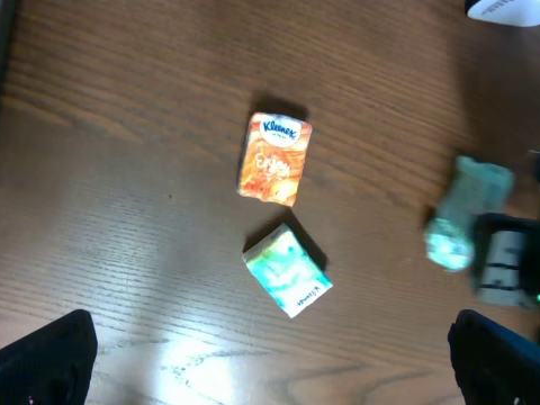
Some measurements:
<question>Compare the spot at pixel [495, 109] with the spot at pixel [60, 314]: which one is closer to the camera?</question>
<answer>the spot at pixel [60, 314]</answer>
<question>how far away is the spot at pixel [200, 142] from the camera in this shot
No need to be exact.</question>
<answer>33 centimetres</answer>
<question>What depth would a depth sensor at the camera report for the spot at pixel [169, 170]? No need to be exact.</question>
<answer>33 centimetres</answer>
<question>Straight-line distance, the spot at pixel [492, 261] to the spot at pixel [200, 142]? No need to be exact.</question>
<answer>26 centimetres</answer>
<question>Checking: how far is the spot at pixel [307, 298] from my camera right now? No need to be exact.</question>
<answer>34 centimetres</answer>
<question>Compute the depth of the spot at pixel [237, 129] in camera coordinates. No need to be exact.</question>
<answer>33 centimetres</answer>
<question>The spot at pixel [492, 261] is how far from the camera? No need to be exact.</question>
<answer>28 centimetres</answer>
